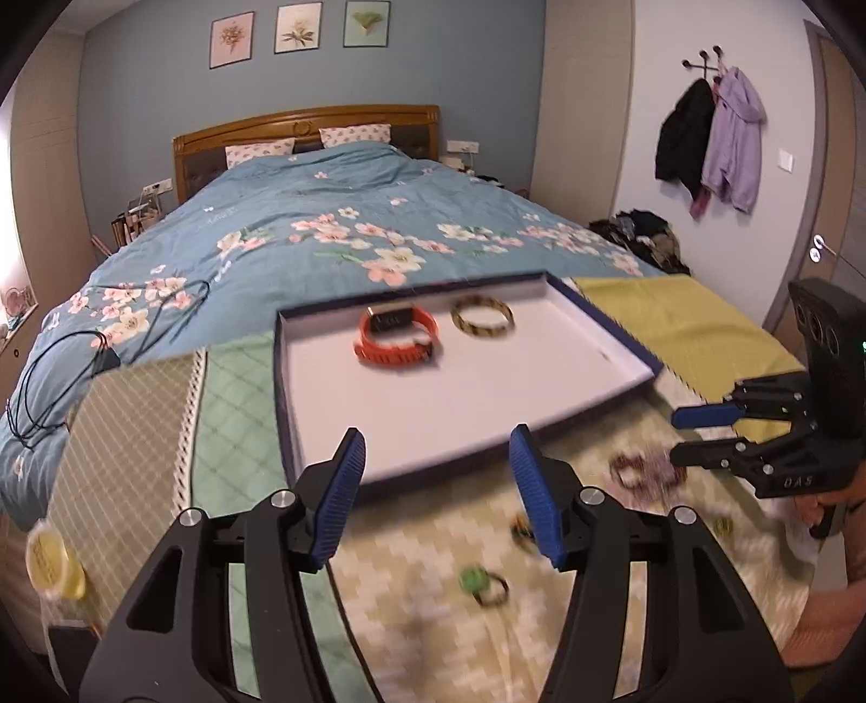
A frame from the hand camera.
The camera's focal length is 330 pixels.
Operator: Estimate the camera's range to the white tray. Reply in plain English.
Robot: In camera coordinates, the white tray has a depth of 11.5 inches.
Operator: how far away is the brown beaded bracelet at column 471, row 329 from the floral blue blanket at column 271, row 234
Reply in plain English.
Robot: Taking depth into account, the floral blue blanket at column 271, row 234 and the brown beaded bracelet at column 471, row 329 are 22.0 inches apart.
